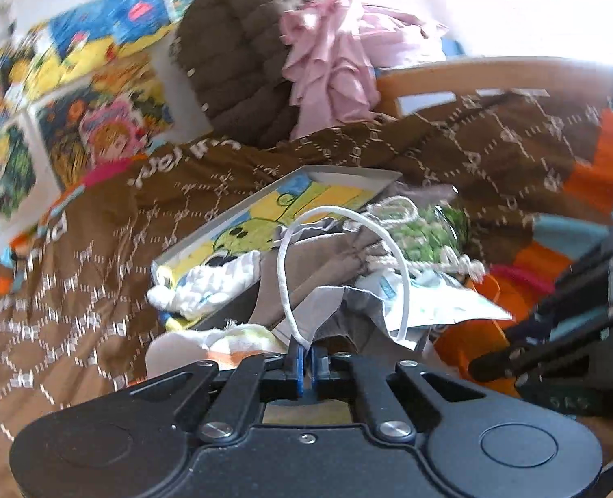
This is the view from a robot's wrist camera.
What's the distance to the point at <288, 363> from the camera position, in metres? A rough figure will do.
0.10 metres
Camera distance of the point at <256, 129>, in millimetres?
850 millimetres
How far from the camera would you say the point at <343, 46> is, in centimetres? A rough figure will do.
57 centimetres
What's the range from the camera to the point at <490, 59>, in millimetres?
392 millimetres
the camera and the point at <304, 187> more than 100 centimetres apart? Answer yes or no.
no
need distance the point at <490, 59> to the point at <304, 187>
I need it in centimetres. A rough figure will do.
44 centimetres
